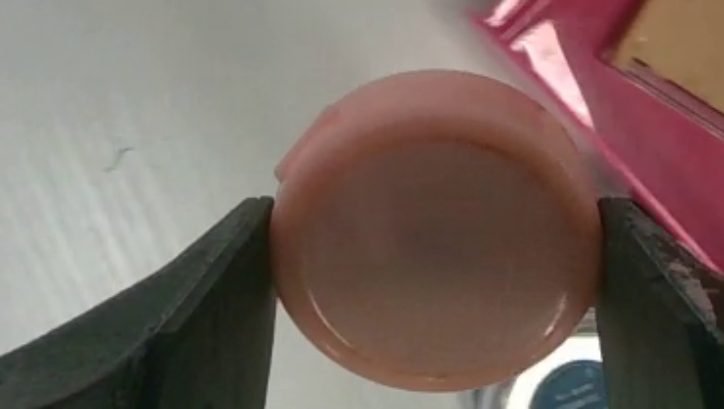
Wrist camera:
[INFO] d(the round salmon puff located at (437,231), pixel (531,380)): 15.8 cm
[INFO] d(pixel (687,145), pixel (703,132)): 0.7 cm
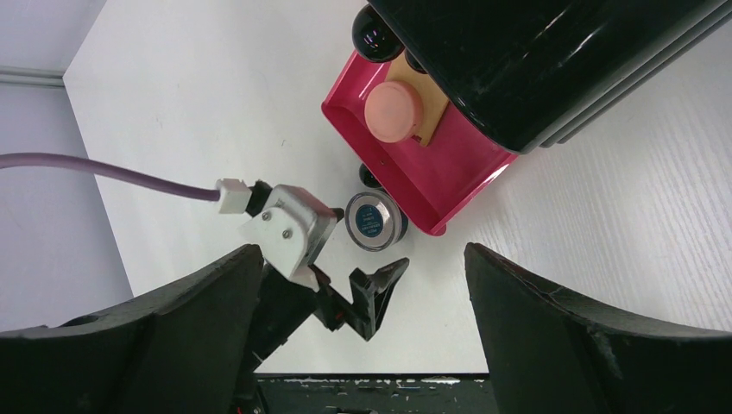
[INFO] d(the drawer located at (449,182), the salmon puff located at (393,112)): 8.2 cm
[INFO] d(pixel (723,268), the compact located at (374,220)): 26.7 cm
